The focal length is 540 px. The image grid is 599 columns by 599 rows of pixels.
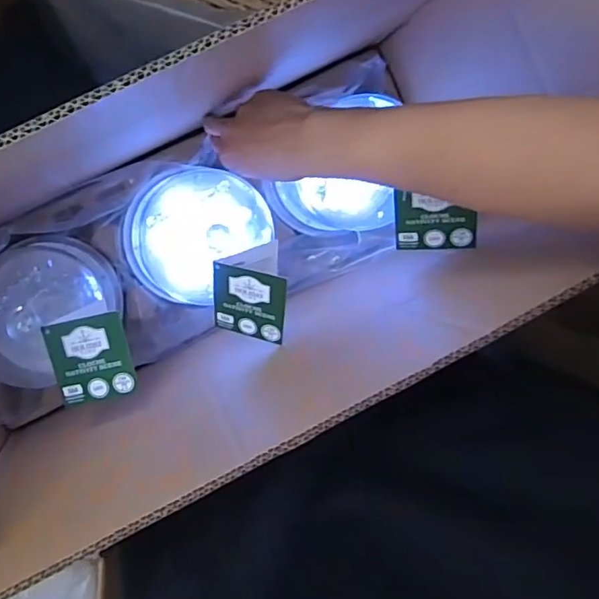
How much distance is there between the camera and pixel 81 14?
0.703m

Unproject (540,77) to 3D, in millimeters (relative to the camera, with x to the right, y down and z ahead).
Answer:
(175, -172, 437)

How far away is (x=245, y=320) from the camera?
0.460 metres

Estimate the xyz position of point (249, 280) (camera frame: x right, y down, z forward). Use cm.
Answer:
(-4.5, -1.7, 43.4)

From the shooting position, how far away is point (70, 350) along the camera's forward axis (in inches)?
15.68

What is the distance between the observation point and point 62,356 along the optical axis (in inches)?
15.71

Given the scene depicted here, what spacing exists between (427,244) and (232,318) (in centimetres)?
18.0

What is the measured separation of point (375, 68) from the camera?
0.580m

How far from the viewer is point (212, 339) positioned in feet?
1.854

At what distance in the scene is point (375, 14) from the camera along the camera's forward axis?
0.531m

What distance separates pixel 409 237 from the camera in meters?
0.491

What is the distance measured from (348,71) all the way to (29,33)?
0.672 meters

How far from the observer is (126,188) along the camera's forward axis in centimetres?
54.7

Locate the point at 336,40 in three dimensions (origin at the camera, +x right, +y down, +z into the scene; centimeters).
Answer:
(3.3, -27.4, 56.0)
